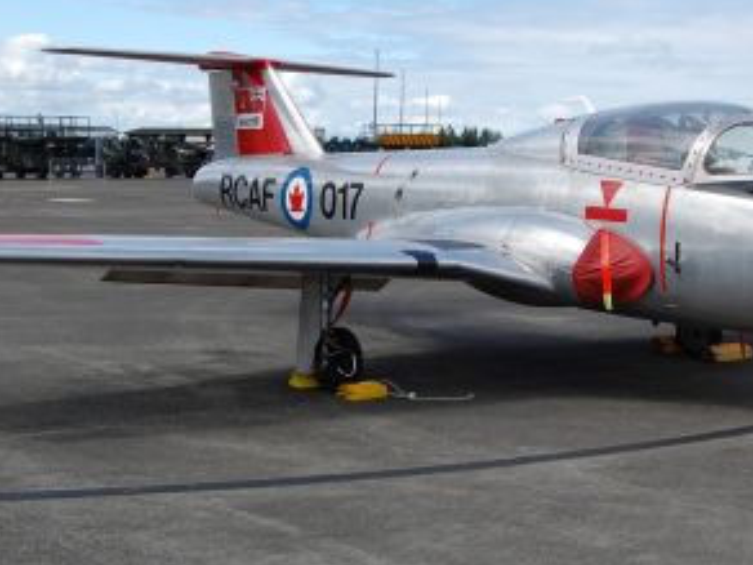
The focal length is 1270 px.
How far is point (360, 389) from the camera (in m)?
9.727
